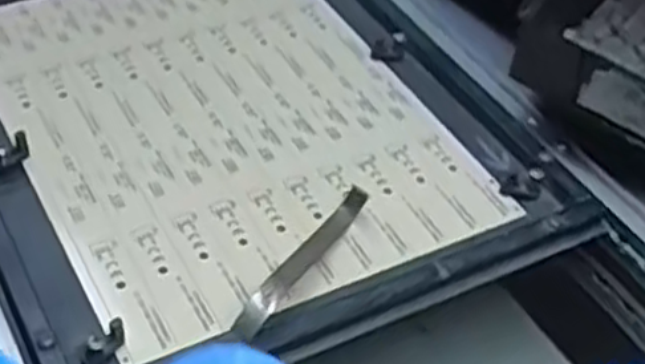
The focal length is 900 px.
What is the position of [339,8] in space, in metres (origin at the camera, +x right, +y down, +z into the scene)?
(0.010, -0.105, 0.551)

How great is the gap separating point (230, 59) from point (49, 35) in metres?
0.105

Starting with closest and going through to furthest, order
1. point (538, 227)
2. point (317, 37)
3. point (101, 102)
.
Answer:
point (538, 227) → point (101, 102) → point (317, 37)

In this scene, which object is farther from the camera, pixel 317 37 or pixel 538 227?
pixel 317 37

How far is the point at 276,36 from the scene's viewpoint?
529 mm

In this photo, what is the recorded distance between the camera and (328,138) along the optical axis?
0.473 metres

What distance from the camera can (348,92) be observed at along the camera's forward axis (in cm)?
49.9

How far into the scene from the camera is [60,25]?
51.3cm

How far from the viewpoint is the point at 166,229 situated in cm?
41.8

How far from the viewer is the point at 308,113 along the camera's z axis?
1.580 feet

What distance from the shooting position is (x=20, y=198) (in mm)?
414

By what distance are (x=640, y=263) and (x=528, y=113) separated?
0.338 feet

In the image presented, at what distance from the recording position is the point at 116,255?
0.404 m

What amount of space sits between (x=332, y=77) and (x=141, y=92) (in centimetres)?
10.6

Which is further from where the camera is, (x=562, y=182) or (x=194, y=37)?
(x=194, y=37)

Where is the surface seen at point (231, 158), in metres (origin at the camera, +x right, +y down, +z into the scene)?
(-0.046, -0.012, 0.456)

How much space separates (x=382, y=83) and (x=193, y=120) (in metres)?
0.110

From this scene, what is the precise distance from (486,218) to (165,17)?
0.731ft

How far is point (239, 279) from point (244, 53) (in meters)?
0.159

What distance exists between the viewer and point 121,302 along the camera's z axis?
387 mm

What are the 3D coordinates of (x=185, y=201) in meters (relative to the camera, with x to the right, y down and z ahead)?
(-0.066, 0.009, 0.432)

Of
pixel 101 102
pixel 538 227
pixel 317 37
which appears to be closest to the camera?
pixel 538 227
